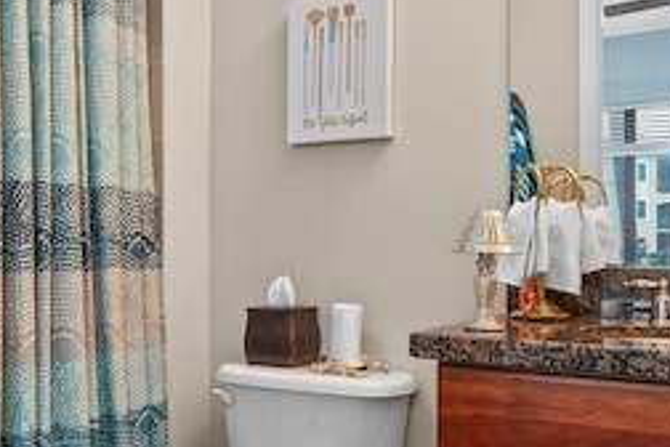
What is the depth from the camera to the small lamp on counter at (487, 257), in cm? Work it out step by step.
Opposite edges: (484, 209), (484, 332)
Physical size parallel to the image plane ≈ 25.1 cm
Size in the image = 332 - 209 = 123 px
Focal length ≈ 820 px
Depth = focal length · physical size / size in the image = 820 · 25.1 / 123 = 167.3 cm
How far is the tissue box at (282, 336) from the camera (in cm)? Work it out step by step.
Opposite edges: (243, 336), (321, 336)
Physical size parallel to the image plane ≈ 19.3 cm
Size in the image = 321 - 243 = 78 px
Depth = focal length · physical size / size in the image = 820 · 19.3 / 78 = 202.9 cm
